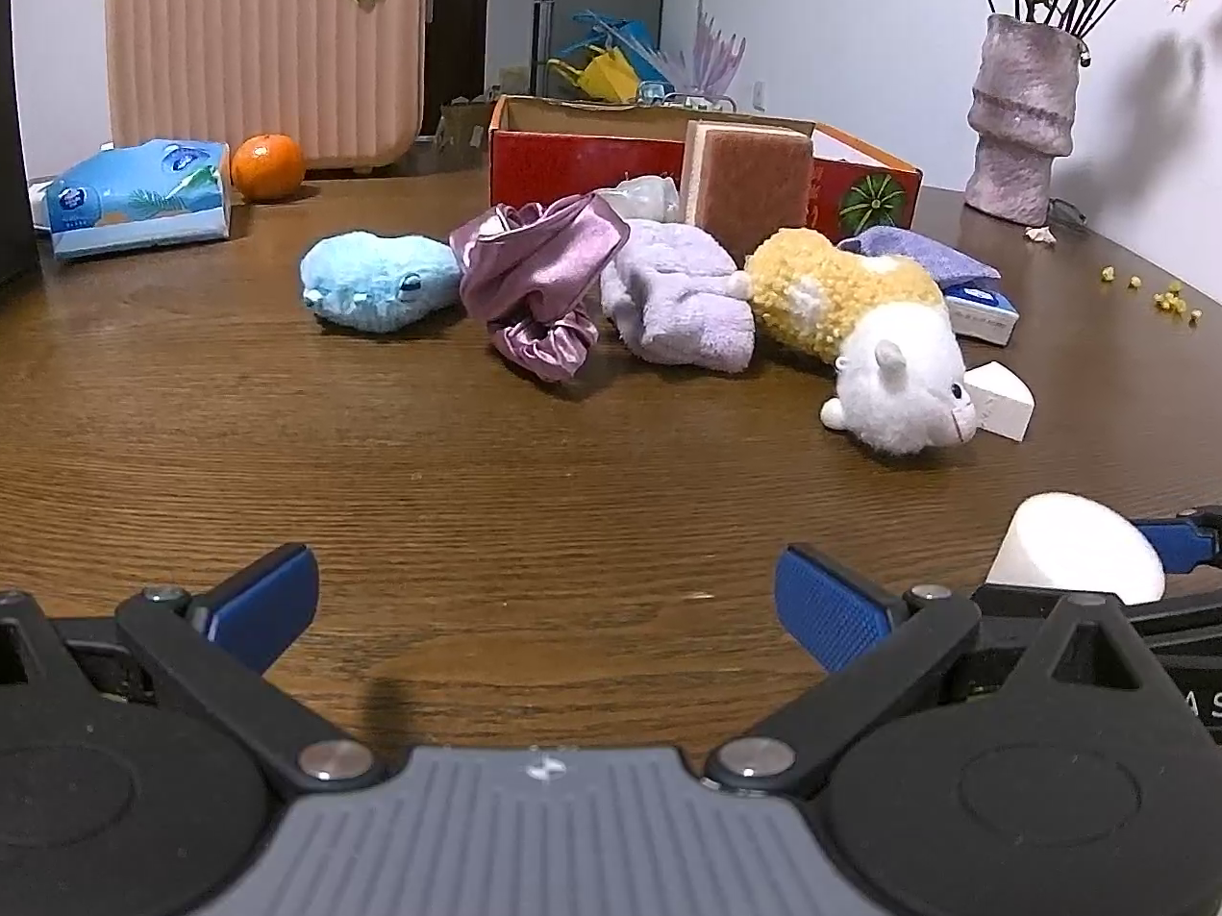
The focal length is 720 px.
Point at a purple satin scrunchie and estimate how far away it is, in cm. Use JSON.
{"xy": [529, 261], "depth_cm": 29.4}
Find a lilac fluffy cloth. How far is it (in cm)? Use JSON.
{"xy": [950, 266], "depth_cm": 38.2}
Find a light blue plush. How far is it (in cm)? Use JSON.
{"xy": [373, 284], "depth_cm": 33.0}
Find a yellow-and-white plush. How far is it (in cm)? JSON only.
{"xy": [870, 314], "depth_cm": 28.8}
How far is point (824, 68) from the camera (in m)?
1.569
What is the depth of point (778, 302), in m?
0.319
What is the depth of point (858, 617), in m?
0.104
